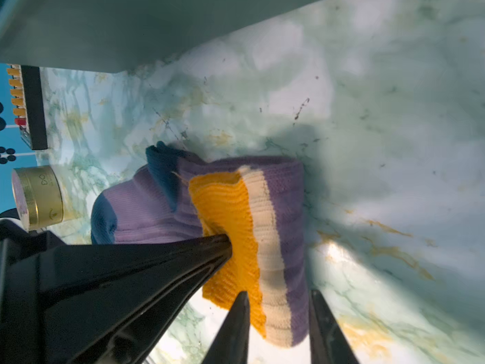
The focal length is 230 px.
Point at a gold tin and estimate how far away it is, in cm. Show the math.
Pixel: (38, 196)
Edges: (15, 201), (60, 192)
Apparent size = sqrt((60 - 15)^2 + (201 - 192)^2) = 46 px
Actual size ≈ 7.1 cm
Depth = focal length * actual size / apparent size = 230 * 7.1 / 46 = 35.5 cm
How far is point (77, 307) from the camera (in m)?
0.090
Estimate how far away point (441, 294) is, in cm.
9.4
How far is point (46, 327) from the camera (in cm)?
8.3
